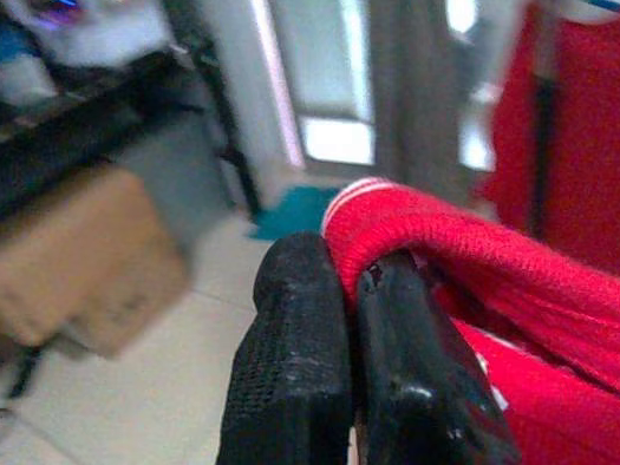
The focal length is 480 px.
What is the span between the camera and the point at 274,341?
2.49 inches

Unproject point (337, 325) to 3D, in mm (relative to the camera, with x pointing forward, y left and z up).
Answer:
(66, -4, -12)

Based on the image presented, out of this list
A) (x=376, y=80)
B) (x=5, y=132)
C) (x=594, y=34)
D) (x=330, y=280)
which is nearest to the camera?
(x=330, y=280)

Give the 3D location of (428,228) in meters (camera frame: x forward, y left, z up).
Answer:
(0.078, -0.019, 0.001)

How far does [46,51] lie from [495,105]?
3.331 feet

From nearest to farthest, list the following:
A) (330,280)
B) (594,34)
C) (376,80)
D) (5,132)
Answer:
1. (330,280)
2. (594,34)
3. (5,132)
4. (376,80)

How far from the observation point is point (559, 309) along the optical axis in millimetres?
81

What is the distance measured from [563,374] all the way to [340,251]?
0.05 metres

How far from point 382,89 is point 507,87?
65.2cm

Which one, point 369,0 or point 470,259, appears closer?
point 470,259

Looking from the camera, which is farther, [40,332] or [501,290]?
[40,332]

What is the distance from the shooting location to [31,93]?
98.4 centimetres

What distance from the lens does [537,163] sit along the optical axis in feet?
1.74

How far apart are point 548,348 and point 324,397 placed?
0.167 feet

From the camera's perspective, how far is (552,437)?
86 millimetres

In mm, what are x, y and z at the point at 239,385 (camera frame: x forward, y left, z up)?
(62, 9, -19)

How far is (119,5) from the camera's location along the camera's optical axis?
1.00 meters

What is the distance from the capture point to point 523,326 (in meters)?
0.09

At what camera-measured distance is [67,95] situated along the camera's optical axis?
3.135ft

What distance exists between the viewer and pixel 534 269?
3.10 inches

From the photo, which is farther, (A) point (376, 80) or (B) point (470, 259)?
(A) point (376, 80)

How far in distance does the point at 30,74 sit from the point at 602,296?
1.15 metres
